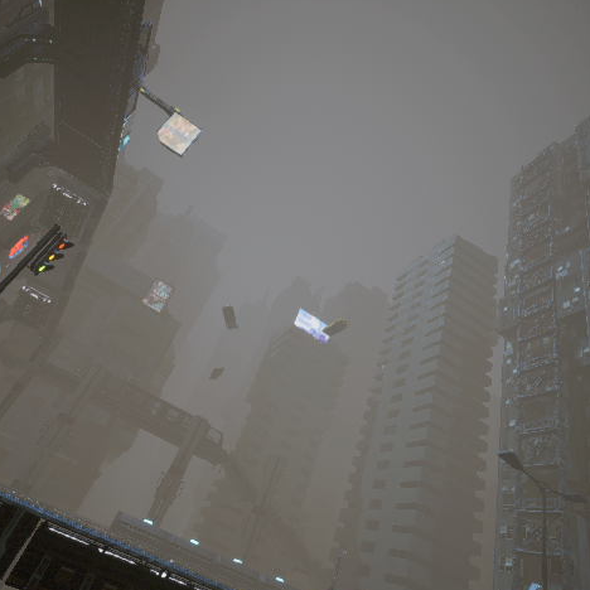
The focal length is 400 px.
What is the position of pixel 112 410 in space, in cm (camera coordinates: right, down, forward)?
(-2734, 1747, 5742)

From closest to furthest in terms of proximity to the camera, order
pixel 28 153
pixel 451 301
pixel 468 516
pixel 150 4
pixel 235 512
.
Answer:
pixel 28 153
pixel 468 516
pixel 150 4
pixel 235 512
pixel 451 301

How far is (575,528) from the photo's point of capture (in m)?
34.9

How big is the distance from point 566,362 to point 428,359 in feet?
78.2

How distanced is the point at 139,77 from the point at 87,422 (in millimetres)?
51162

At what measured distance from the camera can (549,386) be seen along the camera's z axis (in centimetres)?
4543

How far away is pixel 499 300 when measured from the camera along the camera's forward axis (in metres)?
60.1

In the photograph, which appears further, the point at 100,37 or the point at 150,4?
the point at 150,4

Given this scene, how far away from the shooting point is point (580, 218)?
58.8 meters

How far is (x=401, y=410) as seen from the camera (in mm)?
66573

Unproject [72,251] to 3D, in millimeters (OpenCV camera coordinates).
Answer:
(-25155, -4662, 44434)

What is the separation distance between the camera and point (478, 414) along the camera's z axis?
6681 centimetres

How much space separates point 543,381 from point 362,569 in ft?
114

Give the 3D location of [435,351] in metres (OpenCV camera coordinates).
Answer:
(23.15, 9.79, 68.19)

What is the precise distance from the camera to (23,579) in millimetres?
10249

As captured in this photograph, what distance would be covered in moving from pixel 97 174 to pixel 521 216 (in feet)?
196

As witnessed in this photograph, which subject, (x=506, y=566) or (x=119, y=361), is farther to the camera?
(x=119, y=361)

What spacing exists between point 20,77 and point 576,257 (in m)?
64.6

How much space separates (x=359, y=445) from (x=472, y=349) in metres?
26.5

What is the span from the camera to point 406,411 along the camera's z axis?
65.3 metres

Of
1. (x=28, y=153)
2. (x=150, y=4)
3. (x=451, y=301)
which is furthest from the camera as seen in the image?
(x=451, y=301)

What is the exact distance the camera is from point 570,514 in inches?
1411

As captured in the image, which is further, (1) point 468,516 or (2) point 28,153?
(1) point 468,516
